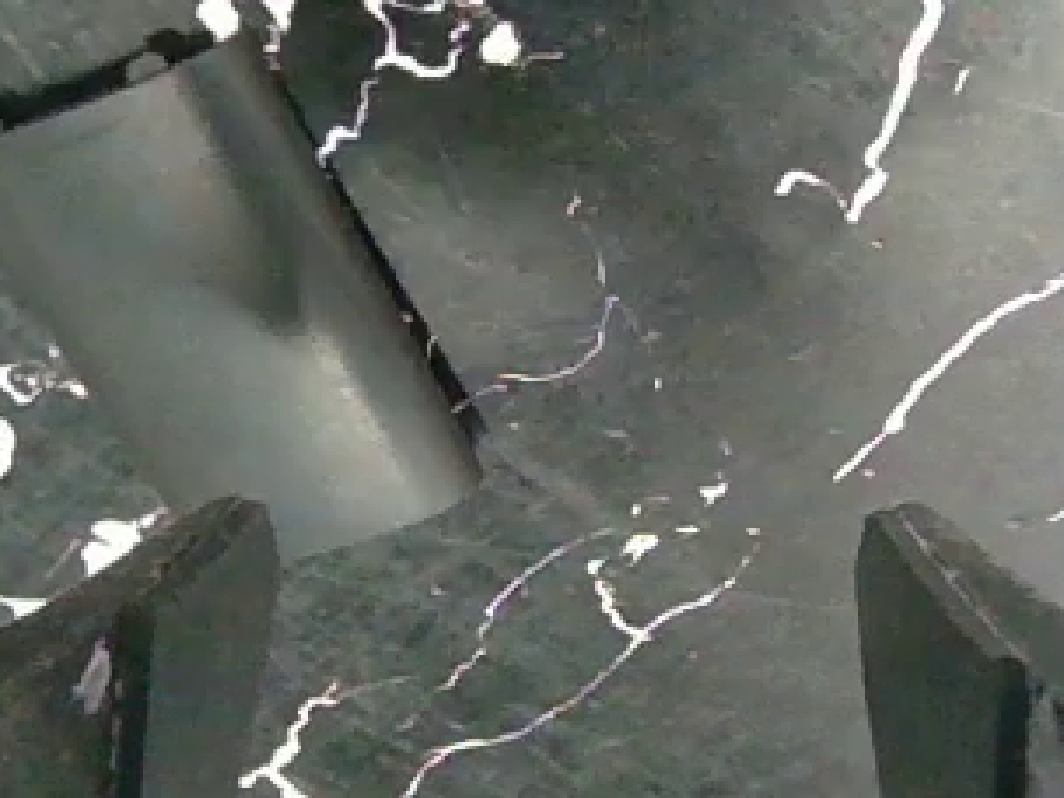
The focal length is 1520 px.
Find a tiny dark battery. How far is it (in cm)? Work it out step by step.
Location: (145, 187)
Opposite edges: (80, 80), (343, 543)
Apparent size = sqrt((343 - 80)^2 + (543 - 80)^2) = 532 px
Actual size ≈ 5.8 cm
Depth = focal length * actual size / apparent size = 1520 * 5.8 / 532 = 16.6 cm
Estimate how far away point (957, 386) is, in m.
0.185
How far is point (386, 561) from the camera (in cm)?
20.4
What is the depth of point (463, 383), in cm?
18.5
